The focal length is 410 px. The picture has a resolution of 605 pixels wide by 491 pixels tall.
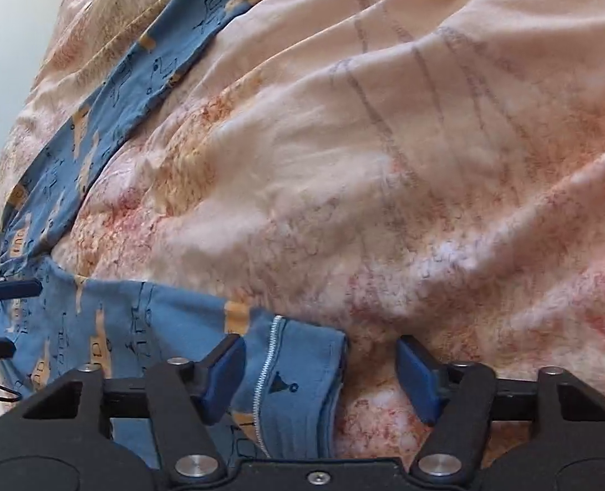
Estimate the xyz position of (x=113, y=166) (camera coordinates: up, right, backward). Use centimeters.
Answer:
(7.5, -17.9, -36.0)

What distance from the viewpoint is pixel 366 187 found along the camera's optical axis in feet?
0.524

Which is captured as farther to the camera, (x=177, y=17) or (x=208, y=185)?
(x=177, y=17)

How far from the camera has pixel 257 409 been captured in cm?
16.5

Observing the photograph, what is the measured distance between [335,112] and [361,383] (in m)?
0.114

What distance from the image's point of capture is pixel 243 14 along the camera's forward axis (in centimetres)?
27.9

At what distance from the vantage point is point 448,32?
5.48 inches

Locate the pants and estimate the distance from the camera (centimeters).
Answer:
(121,97), 41.0 centimeters

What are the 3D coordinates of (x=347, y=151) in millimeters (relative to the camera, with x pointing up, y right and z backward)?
(39, 19, -168)

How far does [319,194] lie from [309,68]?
0.282 ft

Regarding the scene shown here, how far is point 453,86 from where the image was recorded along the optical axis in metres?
0.142

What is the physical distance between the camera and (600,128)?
10.9cm

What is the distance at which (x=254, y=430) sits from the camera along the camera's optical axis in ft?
0.546

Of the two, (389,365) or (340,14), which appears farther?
(340,14)

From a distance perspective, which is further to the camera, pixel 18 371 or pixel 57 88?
pixel 57 88

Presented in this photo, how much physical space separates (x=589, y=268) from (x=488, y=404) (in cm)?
6.3

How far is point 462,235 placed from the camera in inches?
5.43

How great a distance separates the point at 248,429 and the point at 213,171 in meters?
0.142
